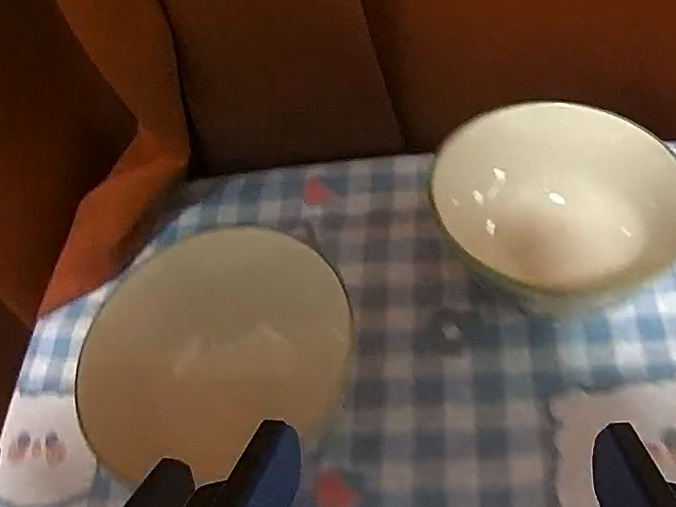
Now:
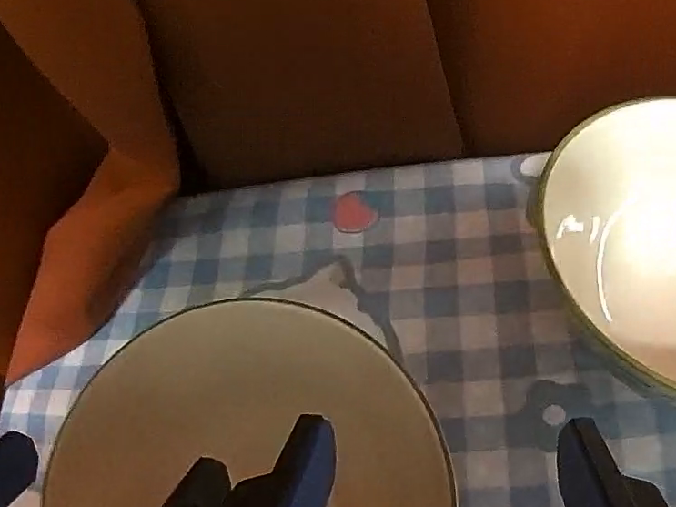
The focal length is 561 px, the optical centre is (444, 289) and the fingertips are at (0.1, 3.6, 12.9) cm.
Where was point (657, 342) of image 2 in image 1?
[529, 279]
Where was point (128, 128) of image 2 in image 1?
[154, 115]
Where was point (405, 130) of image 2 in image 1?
[358, 132]
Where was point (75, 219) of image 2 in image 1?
[105, 188]
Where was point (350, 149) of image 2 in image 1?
[318, 144]
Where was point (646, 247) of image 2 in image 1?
[523, 212]
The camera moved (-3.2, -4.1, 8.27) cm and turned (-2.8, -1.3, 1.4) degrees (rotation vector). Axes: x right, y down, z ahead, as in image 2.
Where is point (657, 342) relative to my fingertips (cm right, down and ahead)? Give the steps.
In image 1: (529, 279)
Lens distortion: too large to triangulate
Depth by eye ≈ 20.7 cm
Right of the camera ≈ 8.3 cm
Down from the camera ≈ 2.1 cm
Offset = (right, down, depth) − fingertips = (8.3, 2.1, 20.7) − (0.1, 3.6, 12.9) = (8.2, -1.5, 7.8) cm
Between the fingers? no
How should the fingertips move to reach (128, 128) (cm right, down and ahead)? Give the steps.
In image 1: (154, 115)
Lens distortion: too large to triangulate
Depth by eye ≈ 18.8 cm
Right of the camera ≈ -12.4 cm
Down from the camera ≈ -6.3 cm
Offset = (right, down, depth) − fingertips = (-12.4, -6.3, 18.8) − (0.1, 3.6, 12.9) = (-12.5, -9.9, 5.9) cm
Between the fingers? no
